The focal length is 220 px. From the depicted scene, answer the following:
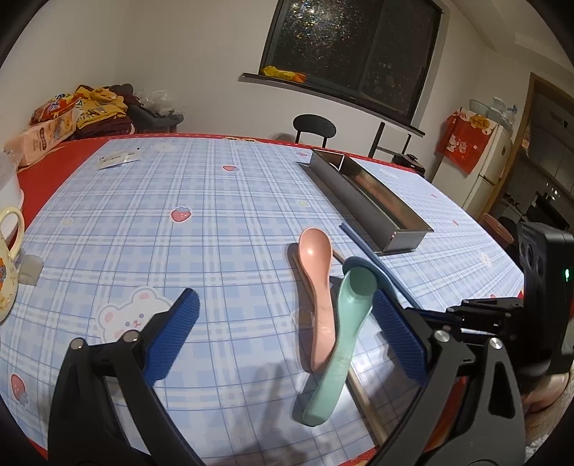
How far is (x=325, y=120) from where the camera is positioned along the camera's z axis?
43.91 inches

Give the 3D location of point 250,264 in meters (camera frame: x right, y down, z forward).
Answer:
(-0.035, 0.033, 0.208)

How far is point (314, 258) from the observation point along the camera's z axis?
0.712 ft

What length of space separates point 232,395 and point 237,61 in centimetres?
133.5

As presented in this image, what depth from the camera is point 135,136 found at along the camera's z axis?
1.411 ft

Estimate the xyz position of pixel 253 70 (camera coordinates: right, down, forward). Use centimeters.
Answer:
(-18.6, -89.0, 98.9)

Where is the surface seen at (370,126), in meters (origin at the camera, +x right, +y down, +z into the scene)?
(0.618, -0.766, 1.431)

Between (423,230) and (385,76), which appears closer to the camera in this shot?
(423,230)

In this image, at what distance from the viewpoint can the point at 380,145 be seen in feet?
5.100

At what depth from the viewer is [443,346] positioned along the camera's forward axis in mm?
57

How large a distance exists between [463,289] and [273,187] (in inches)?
13.64

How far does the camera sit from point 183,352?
0.406ft

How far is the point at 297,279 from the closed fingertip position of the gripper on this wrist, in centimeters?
7.9

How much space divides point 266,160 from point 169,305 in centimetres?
35.8

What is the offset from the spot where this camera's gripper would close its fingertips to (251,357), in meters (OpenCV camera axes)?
(-0.025, 0.055, 0.005)

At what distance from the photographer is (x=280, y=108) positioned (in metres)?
1.181

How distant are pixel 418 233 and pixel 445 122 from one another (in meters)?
2.131

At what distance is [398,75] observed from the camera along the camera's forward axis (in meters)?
1.315

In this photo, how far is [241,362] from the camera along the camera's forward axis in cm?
13.0

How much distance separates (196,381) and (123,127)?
793 mm

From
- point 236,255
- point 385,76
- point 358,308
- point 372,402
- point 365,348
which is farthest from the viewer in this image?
point 385,76

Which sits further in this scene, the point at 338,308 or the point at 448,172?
the point at 448,172

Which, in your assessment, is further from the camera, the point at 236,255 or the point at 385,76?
the point at 385,76

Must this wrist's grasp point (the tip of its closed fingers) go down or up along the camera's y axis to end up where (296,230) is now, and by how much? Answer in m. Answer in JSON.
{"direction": "up", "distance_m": 0.034}

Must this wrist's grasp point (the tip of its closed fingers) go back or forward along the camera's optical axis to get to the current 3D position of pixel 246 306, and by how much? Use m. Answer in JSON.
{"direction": "forward", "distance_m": 0.039}

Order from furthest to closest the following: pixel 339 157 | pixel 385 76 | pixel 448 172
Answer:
1. pixel 448 172
2. pixel 385 76
3. pixel 339 157

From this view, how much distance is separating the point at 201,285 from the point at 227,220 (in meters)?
0.099
